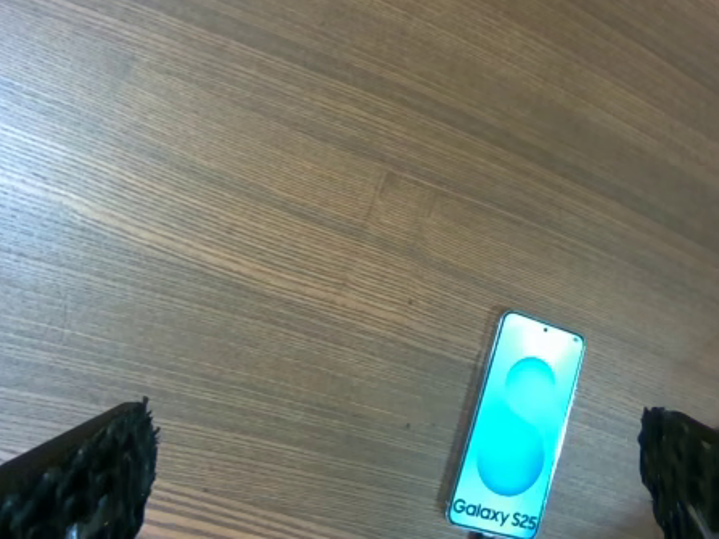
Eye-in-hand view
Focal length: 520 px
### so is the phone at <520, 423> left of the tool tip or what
no

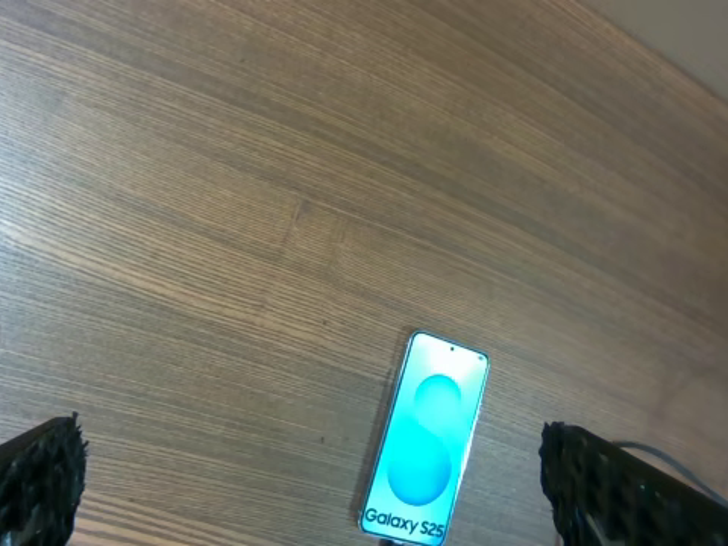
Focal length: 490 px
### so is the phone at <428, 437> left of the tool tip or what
no

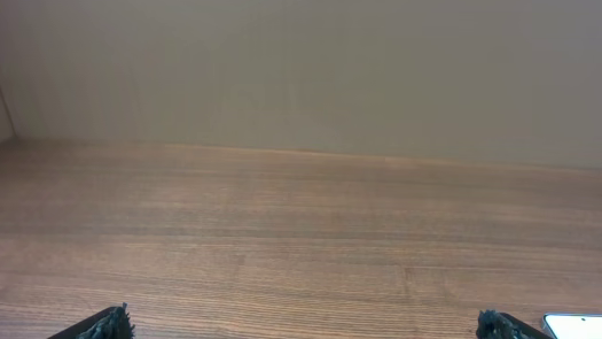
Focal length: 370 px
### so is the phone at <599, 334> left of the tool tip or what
no

